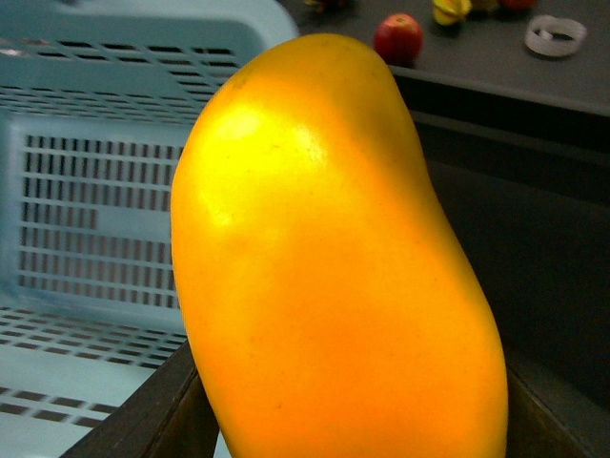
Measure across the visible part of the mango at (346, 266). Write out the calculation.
Actual size ~ 5.1 cm
Endpoints: (185, 324), (451, 229)
Size in pixels = sqrt((451 - 185)**2 + (324 - 229)**2) = 282 px
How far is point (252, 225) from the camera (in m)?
0.063
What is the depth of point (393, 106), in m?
0.073
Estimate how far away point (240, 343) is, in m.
0.064
